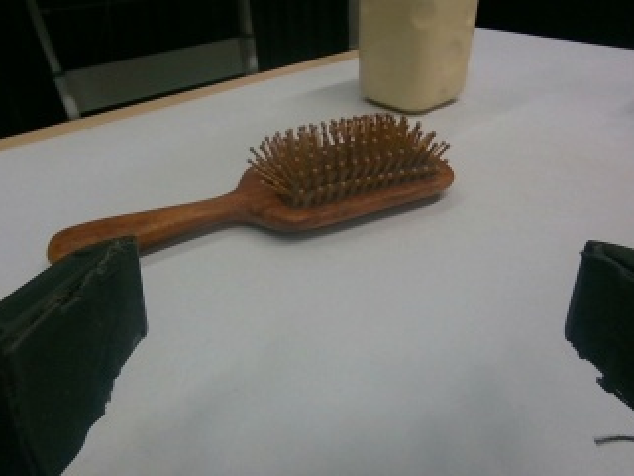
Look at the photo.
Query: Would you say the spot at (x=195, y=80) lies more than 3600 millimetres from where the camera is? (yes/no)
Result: No.
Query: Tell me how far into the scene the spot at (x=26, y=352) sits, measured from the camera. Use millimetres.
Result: It's roughly 58 millimetres from the lens.
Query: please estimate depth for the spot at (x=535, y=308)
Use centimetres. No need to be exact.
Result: That's 20 centimetres.
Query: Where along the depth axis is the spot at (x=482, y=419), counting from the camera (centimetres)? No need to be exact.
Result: Depth: 15 centimetres.
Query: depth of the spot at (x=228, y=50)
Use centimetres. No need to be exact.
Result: It's about 186 centimetres away.
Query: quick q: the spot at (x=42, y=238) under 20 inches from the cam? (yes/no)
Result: Yes.
